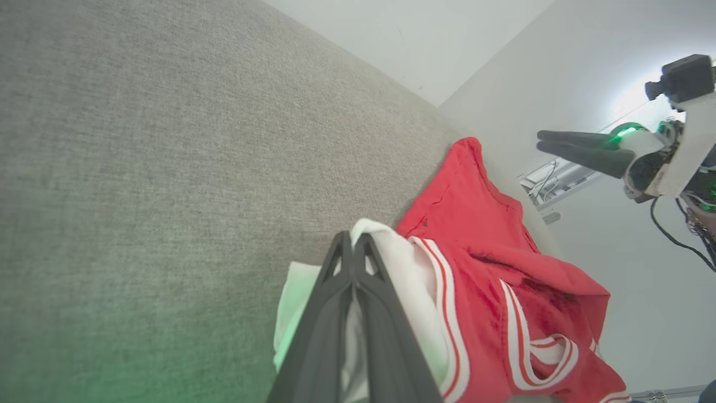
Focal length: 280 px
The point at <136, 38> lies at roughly 135 mm from the camera.
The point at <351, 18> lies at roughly 477 mm from the camera.
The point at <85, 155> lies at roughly 93 mm from the camera.
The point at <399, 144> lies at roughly 240 mm from the camera.
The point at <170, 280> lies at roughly 90 mm from the camera.
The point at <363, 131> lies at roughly 213 mm from the camera.
